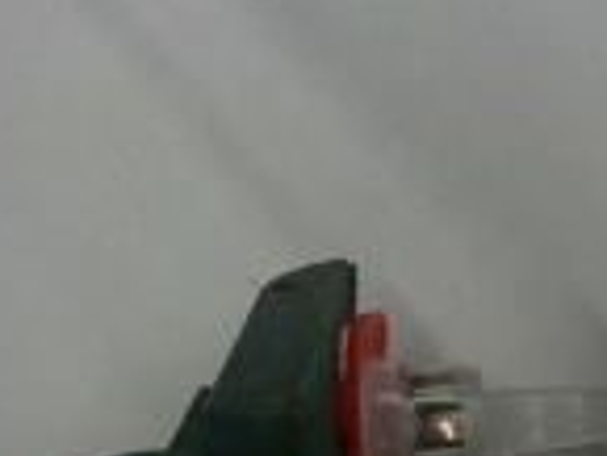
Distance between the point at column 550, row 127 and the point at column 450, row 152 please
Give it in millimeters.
Roughly 15 millimeters.
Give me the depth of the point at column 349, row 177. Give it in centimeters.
I'd estimate 12.8 centimeters.
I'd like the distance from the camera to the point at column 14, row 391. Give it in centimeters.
That's 12.2 centimeters.
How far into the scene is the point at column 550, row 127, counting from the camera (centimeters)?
12.7 centimeters.
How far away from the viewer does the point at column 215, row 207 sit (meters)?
Maybe 0.130 meters.
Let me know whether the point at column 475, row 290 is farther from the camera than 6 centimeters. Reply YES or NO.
YES
